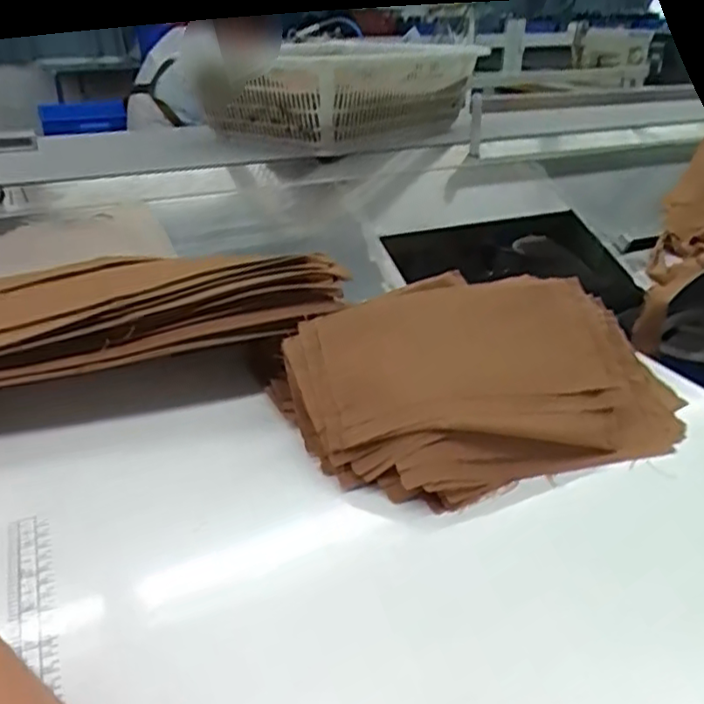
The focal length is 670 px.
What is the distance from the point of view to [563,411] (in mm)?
464

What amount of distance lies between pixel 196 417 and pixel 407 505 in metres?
0.184

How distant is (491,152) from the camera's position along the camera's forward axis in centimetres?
110.2

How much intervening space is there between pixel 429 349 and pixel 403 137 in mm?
732

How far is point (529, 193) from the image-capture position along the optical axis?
1.101 metres

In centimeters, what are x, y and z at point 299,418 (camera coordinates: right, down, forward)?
(-3.9, 4.9, 49.7)

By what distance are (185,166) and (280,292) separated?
51.9cm

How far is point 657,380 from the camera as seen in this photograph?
0.535m

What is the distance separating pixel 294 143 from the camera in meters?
1.044

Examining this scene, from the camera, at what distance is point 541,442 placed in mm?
457

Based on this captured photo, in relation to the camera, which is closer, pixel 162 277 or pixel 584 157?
pixel 162 277

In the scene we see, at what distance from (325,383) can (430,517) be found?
4.60 inches

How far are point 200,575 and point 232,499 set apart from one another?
0.067 meters

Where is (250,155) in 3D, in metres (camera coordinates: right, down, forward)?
(-0.154, -0.297, 1.021)

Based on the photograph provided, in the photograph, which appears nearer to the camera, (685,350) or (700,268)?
(700,268)

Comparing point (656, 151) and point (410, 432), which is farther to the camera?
point (656, 151)

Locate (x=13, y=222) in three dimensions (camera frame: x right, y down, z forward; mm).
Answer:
(-414, -159, 823)

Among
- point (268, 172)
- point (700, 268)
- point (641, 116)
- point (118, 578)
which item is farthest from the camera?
point (641, 116)

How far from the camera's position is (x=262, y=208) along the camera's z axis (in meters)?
1.012

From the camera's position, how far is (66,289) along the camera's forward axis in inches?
21.60

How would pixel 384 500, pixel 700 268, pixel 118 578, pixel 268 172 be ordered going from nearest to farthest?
1. pixel 384 500
2. pixel 118 578
3. pixel 700 268
4. pixel 268 172

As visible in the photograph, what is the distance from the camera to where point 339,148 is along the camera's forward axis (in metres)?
1.013

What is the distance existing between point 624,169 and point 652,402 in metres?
0.775
